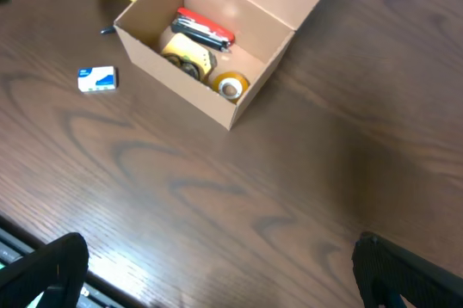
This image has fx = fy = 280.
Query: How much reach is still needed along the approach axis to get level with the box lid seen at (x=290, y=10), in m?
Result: 0.340 m
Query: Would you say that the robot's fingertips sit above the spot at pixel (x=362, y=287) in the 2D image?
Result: yes
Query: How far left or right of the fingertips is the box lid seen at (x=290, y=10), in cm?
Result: right 9.6 cm
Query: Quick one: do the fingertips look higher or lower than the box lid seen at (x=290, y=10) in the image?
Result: lower
